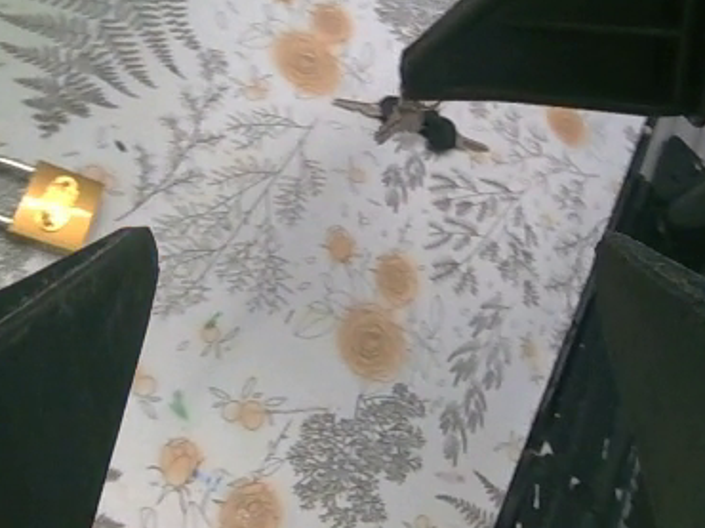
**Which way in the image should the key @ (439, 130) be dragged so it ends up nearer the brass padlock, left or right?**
left

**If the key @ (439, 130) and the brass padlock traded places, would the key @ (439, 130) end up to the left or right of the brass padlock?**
left

